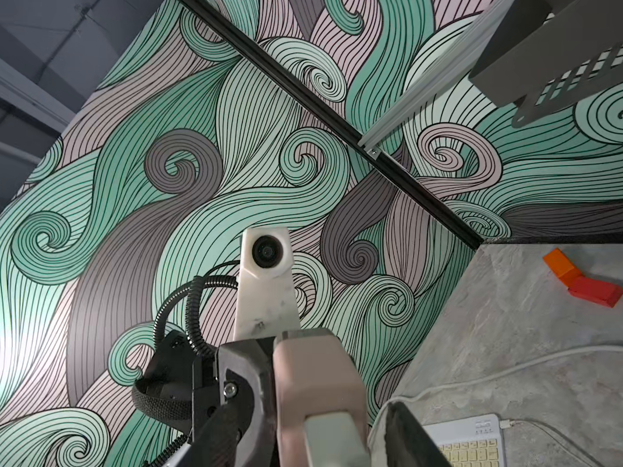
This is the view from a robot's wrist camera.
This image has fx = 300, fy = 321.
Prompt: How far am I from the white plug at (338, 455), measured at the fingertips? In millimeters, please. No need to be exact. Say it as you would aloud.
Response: Twenty-one millimetres

